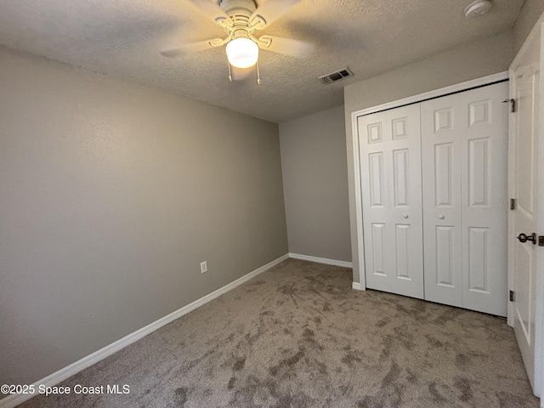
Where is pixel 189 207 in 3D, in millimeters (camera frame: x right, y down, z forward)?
(-936, 43, 2664)

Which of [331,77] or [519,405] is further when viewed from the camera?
[331,77]

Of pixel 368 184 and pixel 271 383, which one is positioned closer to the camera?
pixel 271 383

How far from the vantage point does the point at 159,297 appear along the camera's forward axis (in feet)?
7.78

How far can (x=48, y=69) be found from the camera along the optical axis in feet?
5.76

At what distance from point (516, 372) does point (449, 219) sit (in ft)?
3.82

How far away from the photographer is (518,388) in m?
1.41

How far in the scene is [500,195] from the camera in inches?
76.7

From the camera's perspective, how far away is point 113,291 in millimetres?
2057

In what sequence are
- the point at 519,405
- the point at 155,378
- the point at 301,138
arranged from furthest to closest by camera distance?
the point at 301,138, the point at 155,378, the point at 519,405

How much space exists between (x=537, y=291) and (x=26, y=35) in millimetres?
3396

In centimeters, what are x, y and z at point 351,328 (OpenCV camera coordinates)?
(71, 111, 209)

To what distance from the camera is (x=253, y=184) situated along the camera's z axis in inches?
138

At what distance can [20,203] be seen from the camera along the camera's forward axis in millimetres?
1630

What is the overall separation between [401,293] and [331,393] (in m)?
1.51

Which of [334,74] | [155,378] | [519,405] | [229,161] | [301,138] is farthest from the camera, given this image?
[301,138]

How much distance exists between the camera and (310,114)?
11.9ft

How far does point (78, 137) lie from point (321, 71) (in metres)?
2.20

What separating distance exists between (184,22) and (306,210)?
296 centimetres

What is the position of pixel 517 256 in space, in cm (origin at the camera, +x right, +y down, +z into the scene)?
(179, 38, 172)

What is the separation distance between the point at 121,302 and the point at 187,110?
80.5 inches

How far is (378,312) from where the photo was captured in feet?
7.57

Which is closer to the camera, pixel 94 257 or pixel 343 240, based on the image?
pixel 94 257
